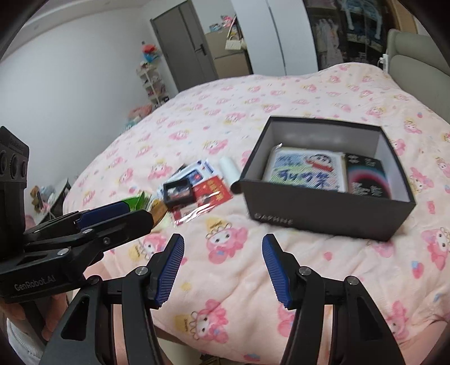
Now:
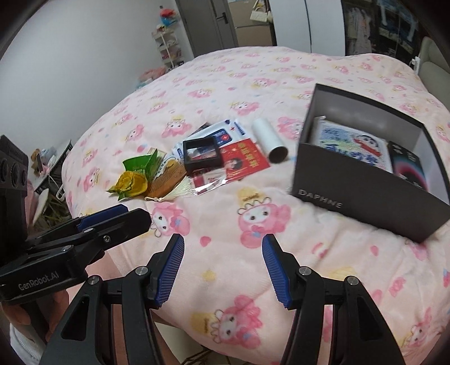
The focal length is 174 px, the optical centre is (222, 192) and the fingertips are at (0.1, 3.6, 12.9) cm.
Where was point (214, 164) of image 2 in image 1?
[188, 200]
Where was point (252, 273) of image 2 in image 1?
[218, 282]
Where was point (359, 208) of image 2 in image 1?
[311, 221]
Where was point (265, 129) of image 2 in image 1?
[229, 166]
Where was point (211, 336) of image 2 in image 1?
[191, 333]
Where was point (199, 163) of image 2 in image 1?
[177, 201]
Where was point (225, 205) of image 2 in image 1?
[196, 232]
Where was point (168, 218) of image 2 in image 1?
[155, 245]
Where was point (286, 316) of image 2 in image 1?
[246, 314]
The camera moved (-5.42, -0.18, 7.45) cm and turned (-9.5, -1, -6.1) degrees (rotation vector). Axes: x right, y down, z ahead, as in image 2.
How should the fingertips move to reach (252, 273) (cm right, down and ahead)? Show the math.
In image 1: (218, 282)
Lens distortion: too large to triangulate
Depth by eye ~ 20.3 cm
Right of the camera ~ 3.8 cm
Down from the camera ~ 10.3 cm
Offset = (right, down, depth) - fingertips = (3.8, 10.3, 20.3) - (0.1, 3.6, 12.9) = (3.7, 6.7, 7.4) cm
Between the fingers? no
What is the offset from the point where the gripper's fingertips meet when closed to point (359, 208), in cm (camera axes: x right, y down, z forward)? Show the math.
In image 1: (311, 221)
Lens distortion: too large to triangulate
Depth by eye ~ 19.4 cm
Right of the camera ~ 19.8 cm
Down from the camera ~ 2.3 cm
Offset = (right, down, depth) - fingertips = (19.8, 2.3, 19.4) - (0.1, 3.6, 12.9) = (19.7, -1.3, 6.5) cm
Between the fingers? no
